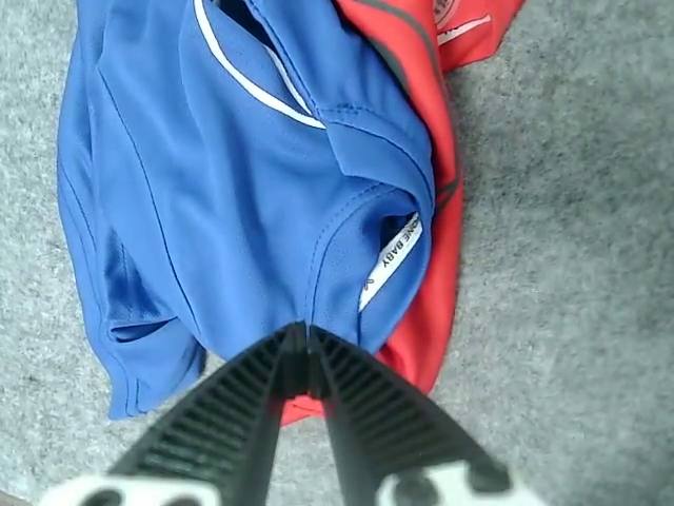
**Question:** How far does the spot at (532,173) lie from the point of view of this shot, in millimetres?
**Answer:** I'd say 214 mm.

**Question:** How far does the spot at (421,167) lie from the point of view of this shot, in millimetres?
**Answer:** I'd say 175 mm.

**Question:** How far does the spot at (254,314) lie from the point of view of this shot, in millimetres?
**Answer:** I'd say 190 mm.

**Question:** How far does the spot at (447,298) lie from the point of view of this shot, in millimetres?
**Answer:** I'd say 213 mm.

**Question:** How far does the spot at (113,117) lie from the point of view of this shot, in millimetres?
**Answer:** I'd say 198 mm.

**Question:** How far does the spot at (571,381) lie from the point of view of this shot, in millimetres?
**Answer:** I'd say 221 mm.

